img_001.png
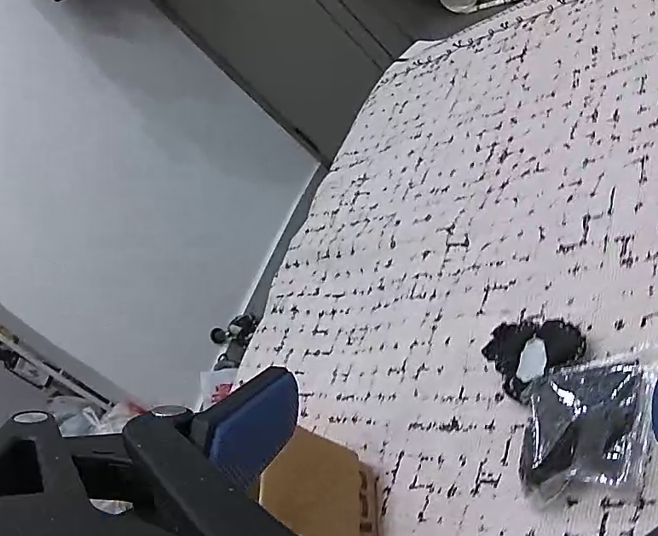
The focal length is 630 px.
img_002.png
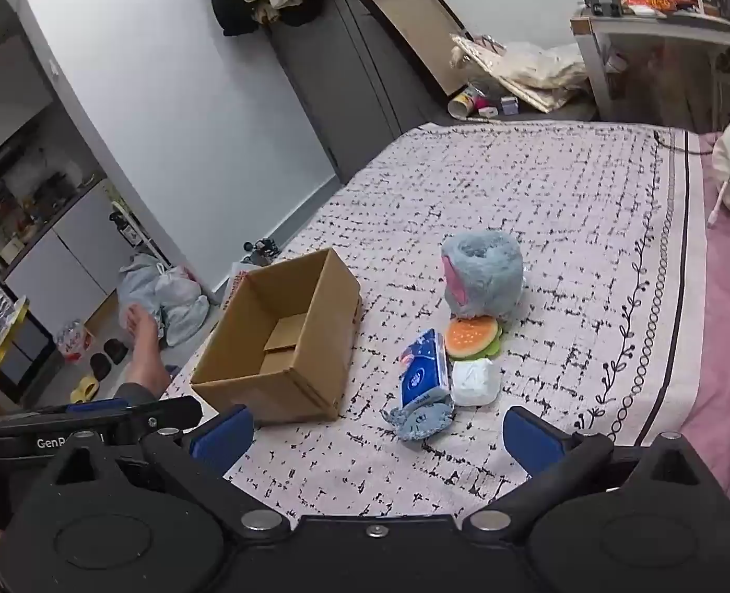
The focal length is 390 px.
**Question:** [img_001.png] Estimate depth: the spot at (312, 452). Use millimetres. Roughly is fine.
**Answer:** About 397 mm.

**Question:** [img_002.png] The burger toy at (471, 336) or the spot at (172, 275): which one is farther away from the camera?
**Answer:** The spot at (172, 275).

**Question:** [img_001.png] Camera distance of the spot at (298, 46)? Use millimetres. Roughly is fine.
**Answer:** About 1582 mm.

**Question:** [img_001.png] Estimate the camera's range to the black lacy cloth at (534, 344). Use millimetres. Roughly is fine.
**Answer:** About 355 mm.

